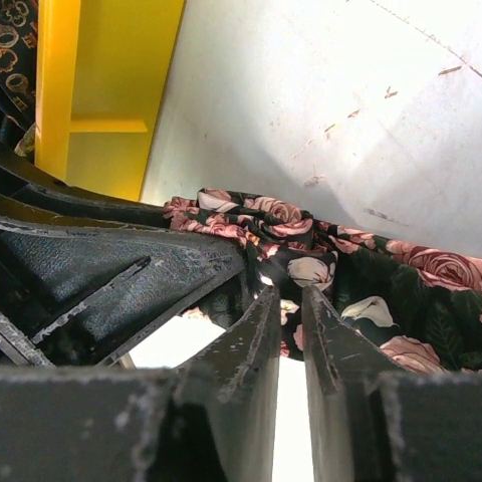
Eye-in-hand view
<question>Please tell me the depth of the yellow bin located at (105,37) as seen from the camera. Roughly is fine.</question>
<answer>about 18 centimeters</answer>
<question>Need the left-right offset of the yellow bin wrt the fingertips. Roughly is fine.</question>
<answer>left: 8 centimeters</answer>
